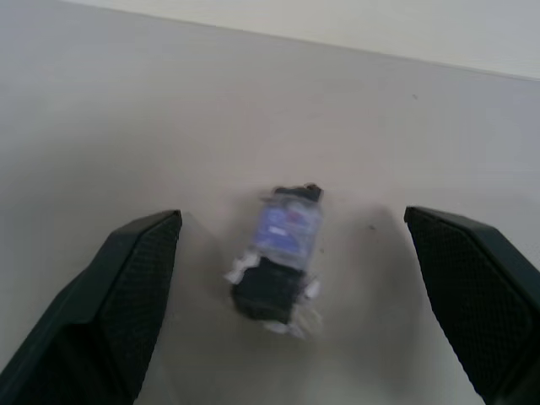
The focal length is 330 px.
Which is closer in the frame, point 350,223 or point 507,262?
point 507,262

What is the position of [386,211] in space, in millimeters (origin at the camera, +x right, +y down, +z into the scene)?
(43, 3, 117)

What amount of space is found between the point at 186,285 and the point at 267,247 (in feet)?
0.094

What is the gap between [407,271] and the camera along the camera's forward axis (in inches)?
4.05

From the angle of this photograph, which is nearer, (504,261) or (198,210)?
(504,261)

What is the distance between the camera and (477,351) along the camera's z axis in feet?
0.220

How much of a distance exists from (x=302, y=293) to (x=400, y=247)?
1.62 inches

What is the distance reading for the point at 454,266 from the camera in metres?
0.075

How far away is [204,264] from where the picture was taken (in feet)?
0.339

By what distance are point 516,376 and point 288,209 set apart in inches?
2.39

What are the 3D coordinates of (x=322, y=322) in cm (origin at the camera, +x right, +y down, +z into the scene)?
(1.6, 3.4, 9.4)

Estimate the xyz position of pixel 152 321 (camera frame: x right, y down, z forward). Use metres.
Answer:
(-0.025, 0.027, 0.075)

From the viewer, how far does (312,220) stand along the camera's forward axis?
0.096 m

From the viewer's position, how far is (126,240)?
0.229 feet

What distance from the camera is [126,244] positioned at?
0.069 metres

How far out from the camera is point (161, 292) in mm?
80

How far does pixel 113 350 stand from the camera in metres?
0.058

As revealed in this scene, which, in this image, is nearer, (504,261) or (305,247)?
(504,261)

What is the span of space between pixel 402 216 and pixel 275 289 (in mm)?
58

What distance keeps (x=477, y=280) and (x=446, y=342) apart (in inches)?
1.19
